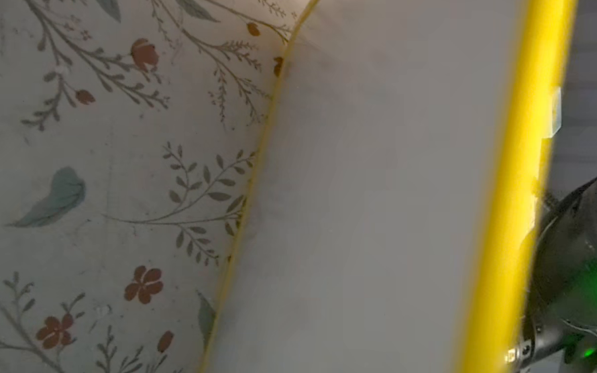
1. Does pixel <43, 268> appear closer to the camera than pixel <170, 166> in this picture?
Yes.
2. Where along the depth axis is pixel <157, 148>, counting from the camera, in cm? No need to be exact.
22 cm.
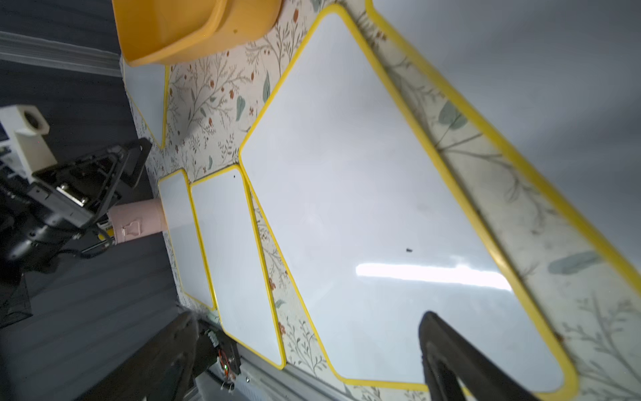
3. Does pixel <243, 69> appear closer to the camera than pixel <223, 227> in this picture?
Yes.
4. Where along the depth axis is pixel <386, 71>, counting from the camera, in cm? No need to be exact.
17 cm.
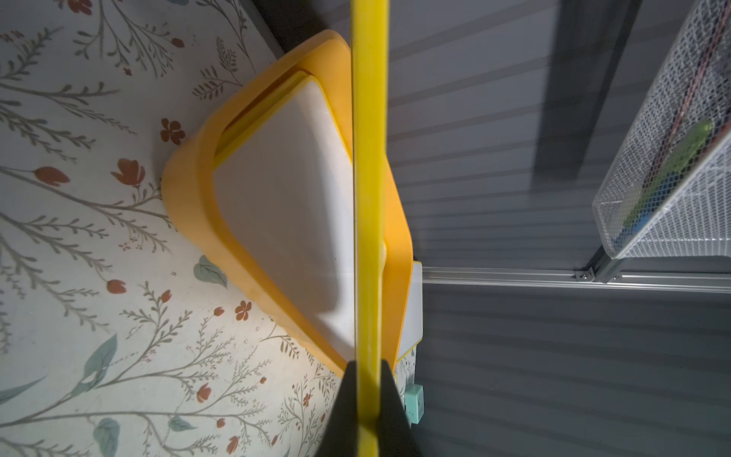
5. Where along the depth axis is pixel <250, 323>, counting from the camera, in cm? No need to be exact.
23 cm.
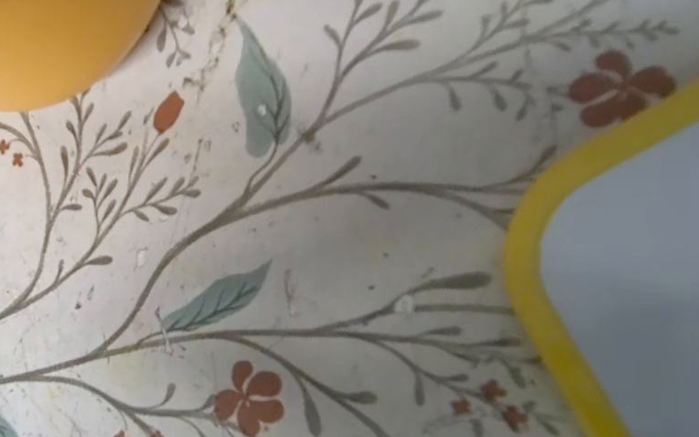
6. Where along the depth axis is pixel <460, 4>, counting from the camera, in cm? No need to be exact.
14 cm.
